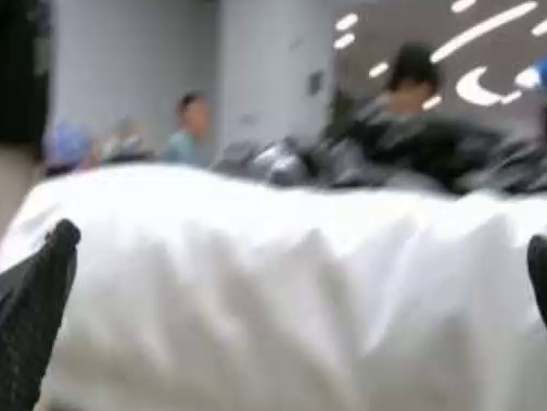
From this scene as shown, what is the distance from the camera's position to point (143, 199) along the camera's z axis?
0.573 m

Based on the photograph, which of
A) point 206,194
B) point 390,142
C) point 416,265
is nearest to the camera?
point 416,265

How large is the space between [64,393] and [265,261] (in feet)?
0.817

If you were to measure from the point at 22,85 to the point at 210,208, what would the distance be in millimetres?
1458

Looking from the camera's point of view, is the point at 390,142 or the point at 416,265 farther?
the point at 390,142

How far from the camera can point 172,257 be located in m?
0.508

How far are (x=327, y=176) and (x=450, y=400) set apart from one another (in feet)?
1.292

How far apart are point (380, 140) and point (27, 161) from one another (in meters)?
1.421

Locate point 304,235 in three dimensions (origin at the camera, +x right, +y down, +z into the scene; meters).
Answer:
(0.027, 0.021, 0.459)

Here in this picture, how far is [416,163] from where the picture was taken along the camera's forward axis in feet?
2.449

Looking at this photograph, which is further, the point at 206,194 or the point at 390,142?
the point at 390,142

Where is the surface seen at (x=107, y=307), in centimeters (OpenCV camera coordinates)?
(-16.8, 7.8, 52.6)

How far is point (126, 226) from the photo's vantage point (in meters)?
0.557

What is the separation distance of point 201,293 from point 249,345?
6.5cm

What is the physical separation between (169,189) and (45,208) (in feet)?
0.634

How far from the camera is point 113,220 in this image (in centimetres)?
57.2

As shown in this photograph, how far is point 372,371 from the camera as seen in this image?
1.284 feet

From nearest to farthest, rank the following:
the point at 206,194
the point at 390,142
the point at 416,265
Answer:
the point at 416,265 → the point at 206,194 → the point at 390,142

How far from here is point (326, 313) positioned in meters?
0.421

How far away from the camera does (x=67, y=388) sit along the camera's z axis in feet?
1.747

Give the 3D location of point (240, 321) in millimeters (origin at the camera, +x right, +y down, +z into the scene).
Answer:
(-29, 76, 452)

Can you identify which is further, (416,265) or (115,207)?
(115,207)

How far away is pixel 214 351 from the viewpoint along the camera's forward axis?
1.500ft
